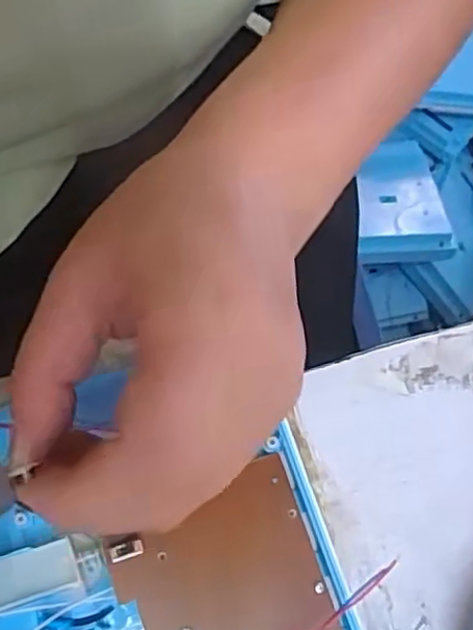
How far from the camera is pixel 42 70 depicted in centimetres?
23.6

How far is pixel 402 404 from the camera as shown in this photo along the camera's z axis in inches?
12.22

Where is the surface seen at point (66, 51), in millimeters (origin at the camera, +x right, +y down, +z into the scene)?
(-56, -83, 233)

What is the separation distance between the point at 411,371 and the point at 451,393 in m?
0.020

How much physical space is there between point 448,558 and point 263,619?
0.312ft

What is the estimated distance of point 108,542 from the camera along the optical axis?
238 millimetres

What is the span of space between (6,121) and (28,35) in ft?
0.126

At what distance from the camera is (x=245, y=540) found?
24.4 centimetres

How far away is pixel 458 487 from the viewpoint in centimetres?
29.9

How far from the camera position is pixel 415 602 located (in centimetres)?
27.8

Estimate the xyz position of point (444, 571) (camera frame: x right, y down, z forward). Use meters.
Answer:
(0.087, 0.108, 0.283)

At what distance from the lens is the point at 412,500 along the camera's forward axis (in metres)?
0.295

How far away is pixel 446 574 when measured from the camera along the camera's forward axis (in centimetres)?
28.2

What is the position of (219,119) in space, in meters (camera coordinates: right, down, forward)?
(-0.006, -0.056, 0.215)

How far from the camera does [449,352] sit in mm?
319
